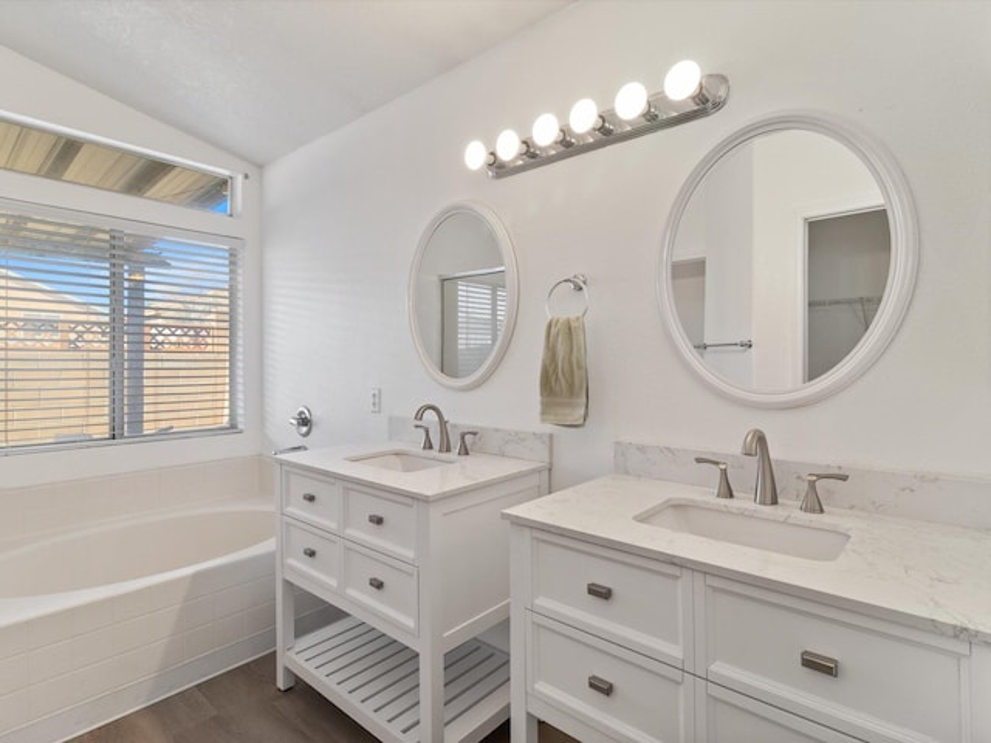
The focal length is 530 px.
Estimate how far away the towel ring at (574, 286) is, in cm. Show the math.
Endpoints: (582, 274), (582, 317)
Physical size ~ 14.5 cm
Apparent size = 317 - 274 = 43 px
Distance = focal length * physical size / apparent size = 530 * 14.5 / 43 = 178.7 cm
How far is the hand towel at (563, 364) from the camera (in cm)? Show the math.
Endpoints: (564, 316), (563, 426)
Physical size ~ 36.3 cm
Apparent size = sqrt((564 - 563)**2 + (426 - 316)**2) = 110 px
Distance = focal length * physical size / apparent size = 530 * 36.3 / 110 = 174.9 cm
